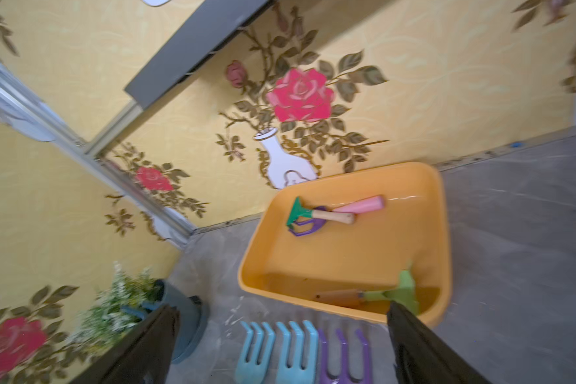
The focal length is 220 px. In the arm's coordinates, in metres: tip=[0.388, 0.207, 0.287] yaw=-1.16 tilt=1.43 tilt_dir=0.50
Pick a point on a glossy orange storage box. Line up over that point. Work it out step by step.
Glossy orange storage box: pixel (359, 254)
Spot straight below the gripper: below the image
Gap right in the image ≈ -0.001 m
Gap up in the image ≈ 0.214 m
Image right, in the arm's axes = (cos(yaw), sin(yaw)) = (cos(-1.16), sin(-1.16)) = (0.399, -0.917)
Image up, in the arm's axes = (-sin(yaw), cos(yaw)) = (0.917, 0.399)
Move = gap right · image right + gap up · image up = -0.001 · (0.399, -0.917) + 0.214 · (0.917, 0.399) = (0.196, 0.086) m
Target = tip + move = (0.388, 0.207) + (0.196, 0.086) = (0.584, 0.293) m
Distance to move = √(0.196² + 0.086²) = 0.214 m
Lined up before moving (within 0.02 m)? 0.214 ≥ 0.02, so no
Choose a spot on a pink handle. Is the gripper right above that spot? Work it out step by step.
Pink handle: pixel (372, 204)
Spot straight below the gripper: below the image
Gap right in the image ≈ 0.057 m
Gap up in the image ≈ 0.291 m
Image right, in the arm's axes = (cos(yaw), sin(yaw)) = (cos(-1.16), sin(-1.16)) = (0.399, -0.917)
Image up, in the arm's axes = (-sin(yaw), cos(yaw)) = (0.917, 0.399)
Move = gap right · image right + gap up · image up = 0.057 · (0.399, -0.917) + 0.291 · (0.917, 0.399) = (0.290, 0.064) m
Target = tip + move = (0.388, 0.207) + (0.290, 0.064) = (0.678, 0.271) m
Distance to move = √(0.290² + 0.064²) = 0.297 m
Lined up (within 0.02 m)? 0.297 ≥ 0.02, so no
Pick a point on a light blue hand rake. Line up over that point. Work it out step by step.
Light blue hand rake: pixel (257, 369)
Spot straight below the gripper: below the image
Gap right in the image ≈ -0.224 m
Gap up in the image ≈ 0.088 m
Image right, in the arm's axes = (cos(yaw), sin(yaw)) = (cos(-1.16), sin(-1.16)) = (0.399, -0.917)
Image up, in the arm's axes = (-sin(yaw), cos(yaw)) = (0.917, 0.399)
Move = gap right · image right + gap up · image up = -0.224 · (0.399, -0.917) + 0.088 · (0.917, 0.399) = (-0.009, 0.241) m
Target = tip + move = (0.388, 0.207) + (-0.009, 0.241) = (0.379, 0.448) m
Distance to move = √((-0.009)² + 0.241²) = 0.241 m
Lined up before moving (within 0.02 m)? 0.241 ≥ 0.02, so no
